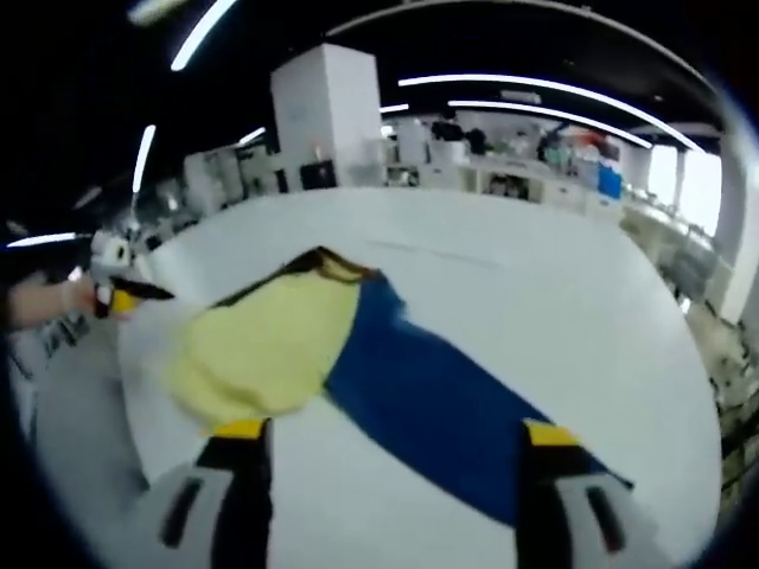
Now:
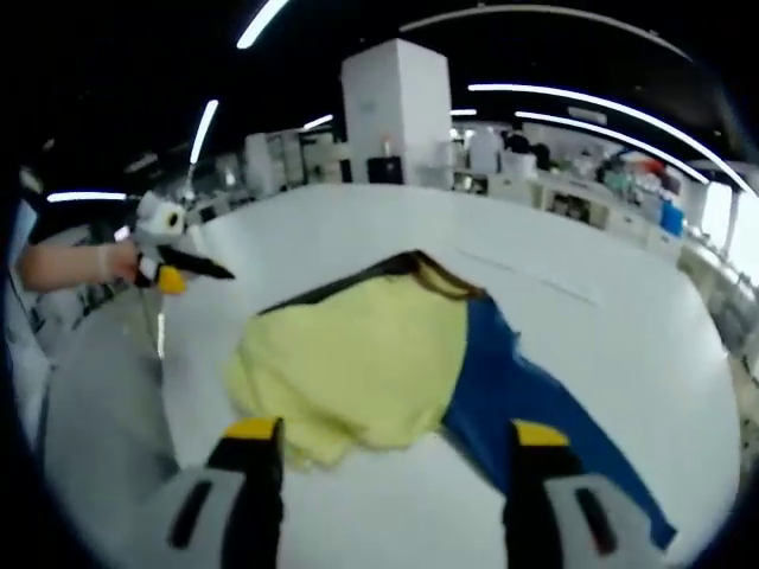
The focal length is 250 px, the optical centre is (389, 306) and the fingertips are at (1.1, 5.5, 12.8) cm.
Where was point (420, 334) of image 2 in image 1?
[314, 317]
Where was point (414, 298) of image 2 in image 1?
[314, 287]
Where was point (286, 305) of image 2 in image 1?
[208, 310]
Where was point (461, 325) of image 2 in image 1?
[352, 304]
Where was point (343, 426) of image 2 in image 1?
[249, 399]
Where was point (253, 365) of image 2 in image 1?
[189, 366]
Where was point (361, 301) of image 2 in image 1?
[268, 297]
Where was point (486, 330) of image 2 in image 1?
[374, 304]
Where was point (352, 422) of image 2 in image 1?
[256, 396]
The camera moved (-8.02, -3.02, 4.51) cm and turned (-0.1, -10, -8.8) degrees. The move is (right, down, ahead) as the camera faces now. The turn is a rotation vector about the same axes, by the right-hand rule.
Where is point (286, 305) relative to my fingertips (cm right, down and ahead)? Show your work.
In image 1: (208, 310)
Lens distortion: too large to triangulate
Depth ≈ 31.8 cm
Right of the camera ≈ -13.9 cm
Down from the camera ≈ -0.1 cm
From the fingertips = (right, down, depth) − fingertips = (-13.9, -0.1, 31.8) − (1.1, 5.5, 12.8) = (-15.0, -5.6, 19.0) cm
If I closed now, would that point be between the fingertips? no
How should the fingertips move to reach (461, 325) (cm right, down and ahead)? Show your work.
In image 1: (352, 304)
Lens distortion: small
Corrected for the turn = (352, 304) rotated by (0.1, 10, 8.8) degrees = (396, 301)
Shift in x = 396 − 461 = -65 px
Pixels from centre = 396 − 389 = 7 px
Depth = (focal length × move right − pixels from centre × move ahead) ÷ shift = (250 × (-8.02) − 7 × 4.51) ÷ (-65) = (-2005 − 31.57) ÷ (-65) = -2036.57 ÷ (-65) = 31.3 cm
Right of the camera ≈ 9.3 cm
Down from the camera ≈ 2.5 cm
From the fingertips = (right, down, depth) − fingertips = (9.3, 2.5, 31.3) − (1.1, 5.5, 12.8) = (8.2, -3.0, 18.5) cm
If I closed now, would that point be between the fingertips? no
